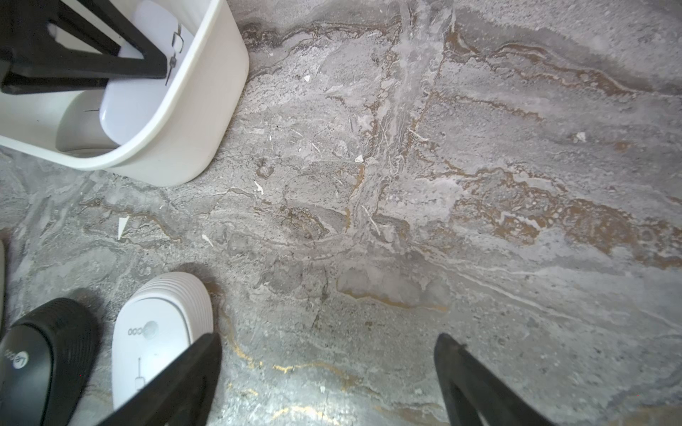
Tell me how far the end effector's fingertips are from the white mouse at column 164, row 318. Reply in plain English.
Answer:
Measured at the fingertips, my distance to the white mouse at column 164, row 318 is 11.1 cm.
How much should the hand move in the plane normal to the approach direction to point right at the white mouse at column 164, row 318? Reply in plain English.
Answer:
The alignment correction needed for the white mouse at column 164, row 318 in the gripper frame is 9.9 cm to the left and 3.2 cm down.
